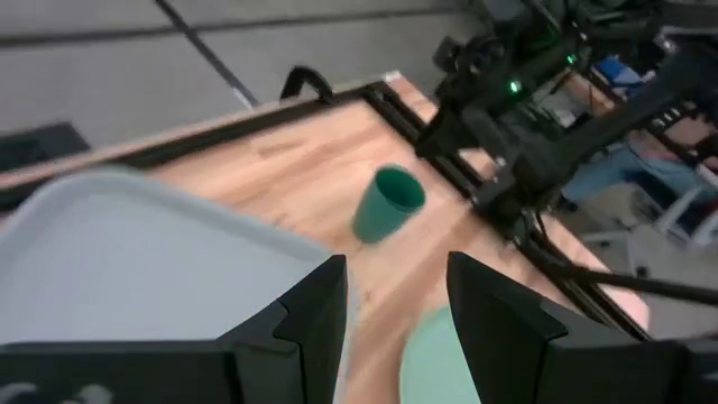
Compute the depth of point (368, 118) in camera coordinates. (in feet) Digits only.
2.4
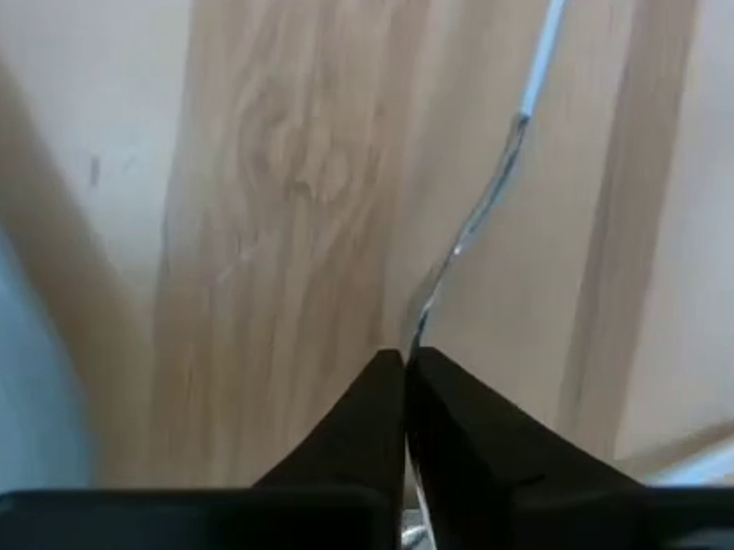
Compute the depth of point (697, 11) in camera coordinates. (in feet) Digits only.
0.4
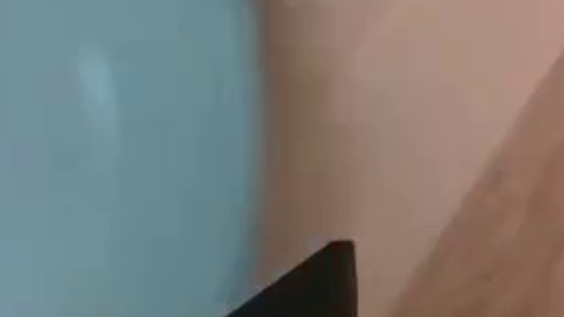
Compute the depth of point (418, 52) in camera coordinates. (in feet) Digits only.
0.5
